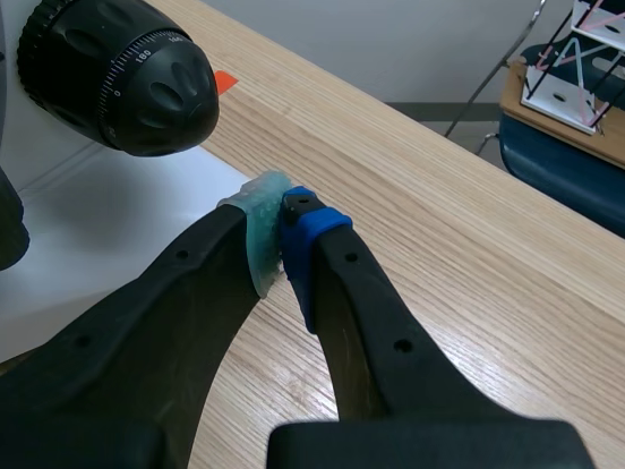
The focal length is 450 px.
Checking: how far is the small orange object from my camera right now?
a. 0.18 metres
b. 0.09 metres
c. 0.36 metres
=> c.
